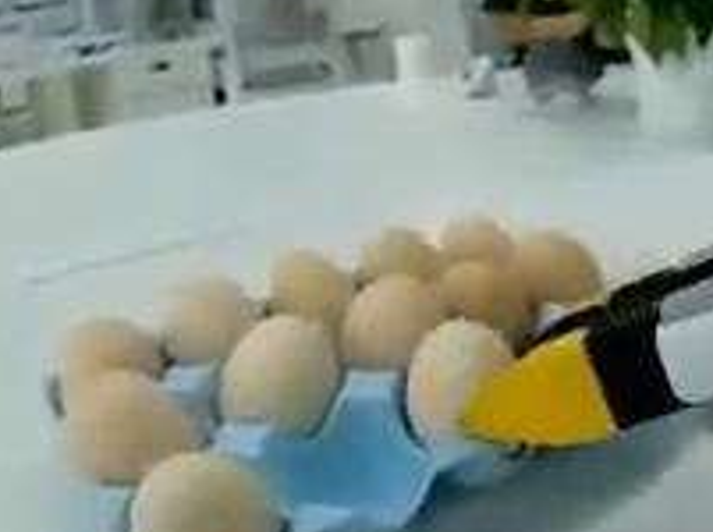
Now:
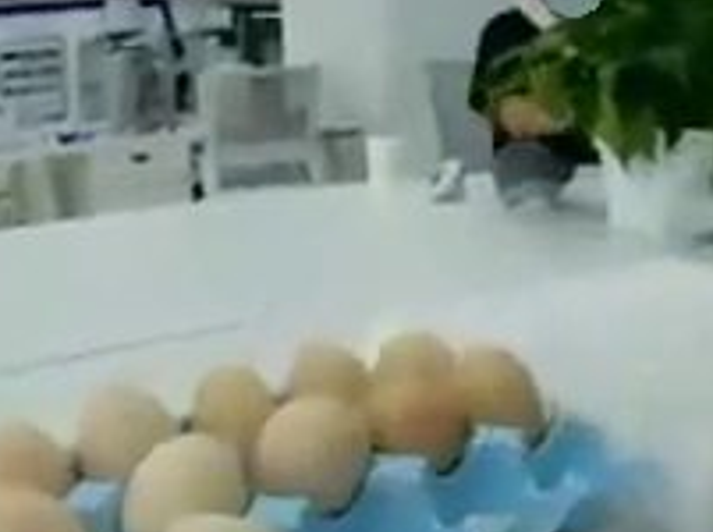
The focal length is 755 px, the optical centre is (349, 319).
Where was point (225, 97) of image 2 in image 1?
[243, 3]
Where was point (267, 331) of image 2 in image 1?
[318, 223]
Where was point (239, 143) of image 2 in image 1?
[260, 47]
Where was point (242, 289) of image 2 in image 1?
[287, 186]
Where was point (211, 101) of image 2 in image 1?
[228, 7]
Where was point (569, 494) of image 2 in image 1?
hidden
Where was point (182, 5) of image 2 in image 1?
out of view
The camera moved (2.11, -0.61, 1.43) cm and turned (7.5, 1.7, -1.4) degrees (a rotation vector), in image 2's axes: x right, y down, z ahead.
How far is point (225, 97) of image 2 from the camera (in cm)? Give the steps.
In image 1: (243, 3)
Lens distortion: too large to triangulate
Estimated depth ≈ 296.6 cm
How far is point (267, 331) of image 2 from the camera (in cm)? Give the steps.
In image 1: (318, 223)
Lens distortion: small
Without the rotation = (318, 223) rotated by (-7.5, -1.7, 1.4) degrees = (297, 321)
Disparity in x = 297 − 267 = 30 px
Pixels from centre = 297 − 349 = -52 px
Depth = (focal length × move right − pixels from centre × move ahead) ÷ disparity = (755 × 2.11 − (-52) × 1.43) ÷ 30 = (1593.05 − (-74.36)) ÷ 30 = 1667.41 ÷ 30 = 55.6 cm
